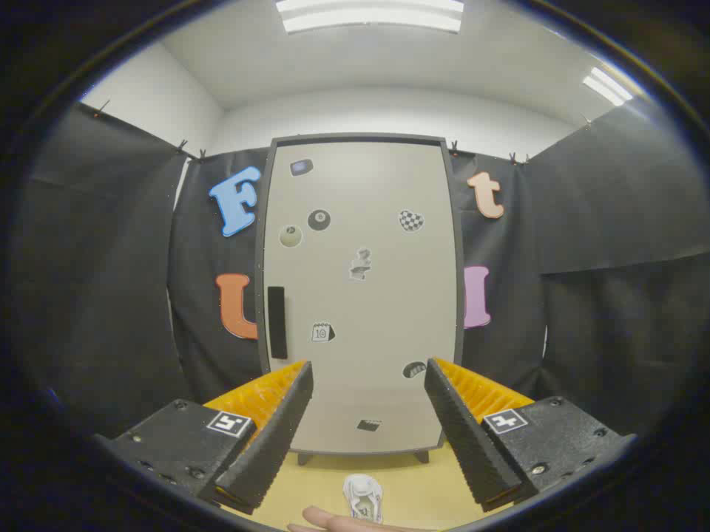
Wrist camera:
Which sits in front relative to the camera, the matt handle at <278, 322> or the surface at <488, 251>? the matt handle at <278, 322>
